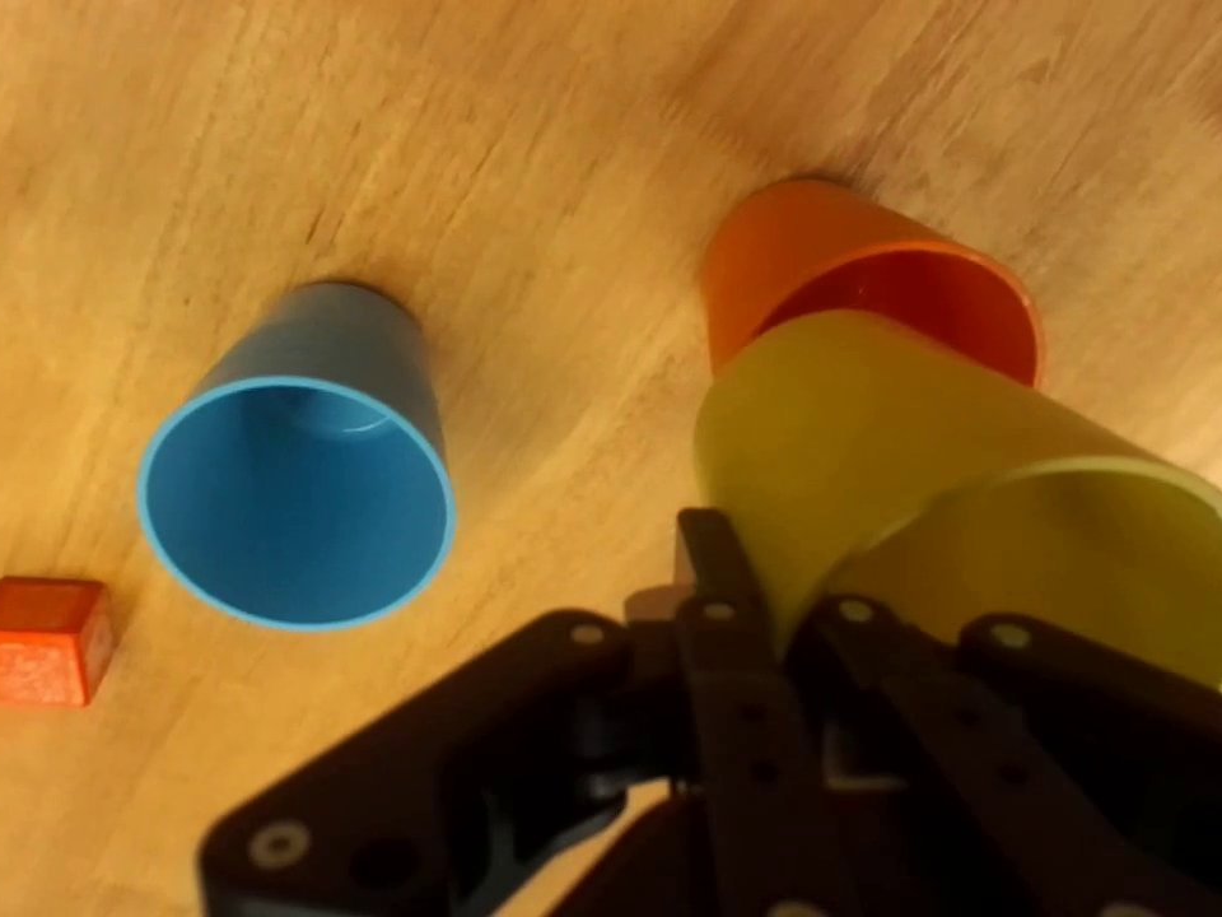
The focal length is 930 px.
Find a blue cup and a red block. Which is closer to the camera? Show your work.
Blue cup: pixel (295, 507), depth ≈ 28.3 cm
Red block: pixel (41, 628), depth ≈ 32.3 cm
Depths: 28.3 < 32.3
Answer: blue cup
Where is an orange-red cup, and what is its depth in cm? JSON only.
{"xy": [811, 252], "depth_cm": 22.3}
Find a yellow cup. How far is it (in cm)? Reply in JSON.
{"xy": [918, 488], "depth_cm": 13.2}
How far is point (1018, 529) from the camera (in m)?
0.19
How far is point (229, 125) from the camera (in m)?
0.26
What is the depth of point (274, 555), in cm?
26.4
